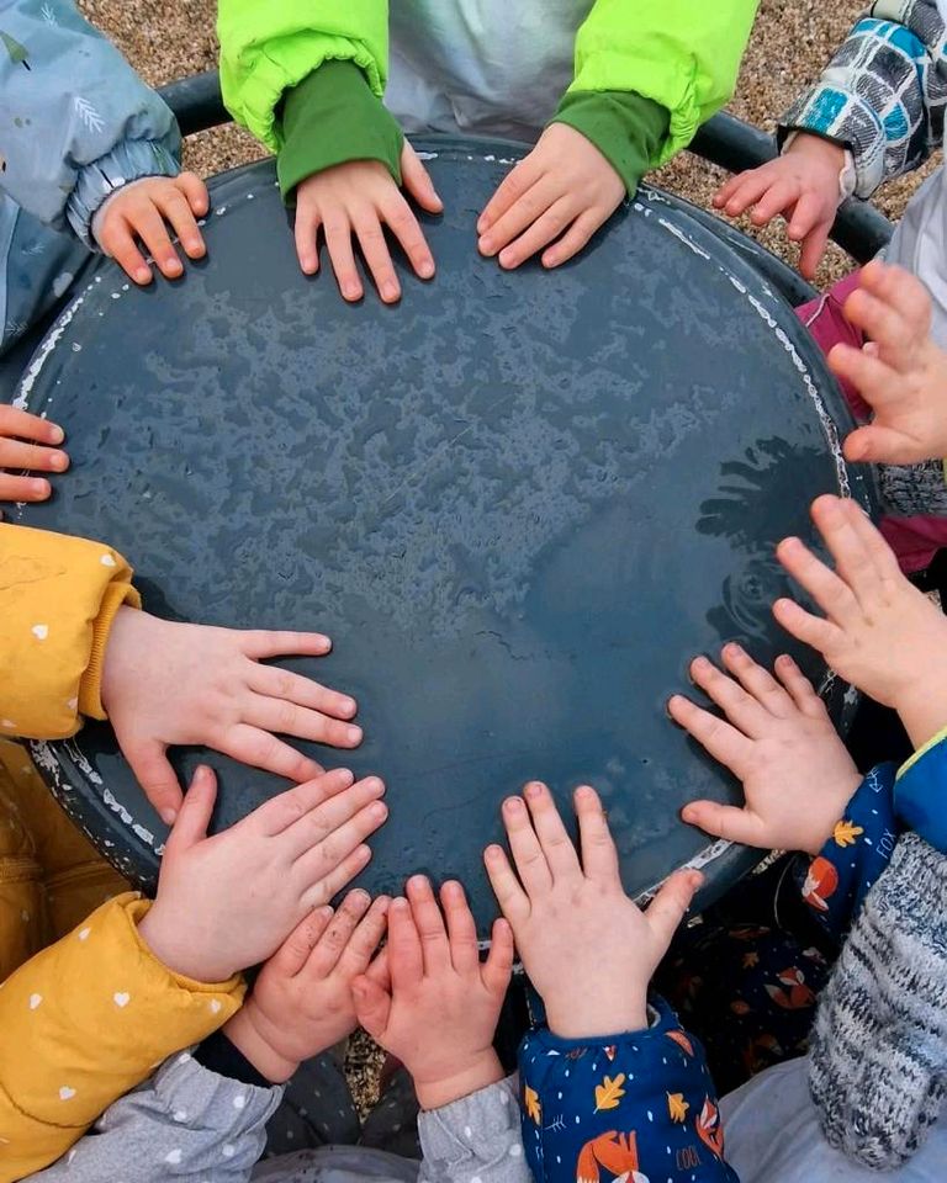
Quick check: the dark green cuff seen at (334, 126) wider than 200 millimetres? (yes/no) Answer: No
